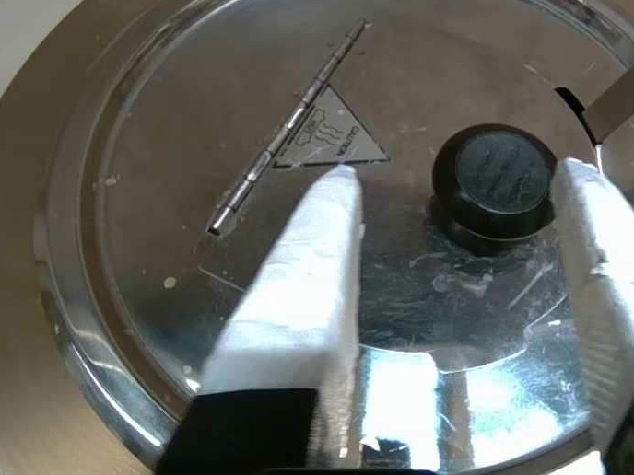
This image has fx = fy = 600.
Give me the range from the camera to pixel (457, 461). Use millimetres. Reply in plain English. From the viewpoint of this photo, pixel (457, 461) is 175 mm away.
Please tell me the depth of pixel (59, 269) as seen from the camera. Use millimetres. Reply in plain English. The depth at pixel (59, 269) is 206 mm.
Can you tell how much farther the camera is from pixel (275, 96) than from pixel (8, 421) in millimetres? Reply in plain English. The difference in camera distance, pixel (275, 96) minus pixel (8, 421), is 49 mm.
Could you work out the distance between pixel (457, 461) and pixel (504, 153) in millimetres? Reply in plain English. The distance separating pixel (457, 461) and pixel (504, 153) is roughly 98 mm.
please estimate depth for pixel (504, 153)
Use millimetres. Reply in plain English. The distance from the camera to pixel (504, 153) comes out to 192 mm.
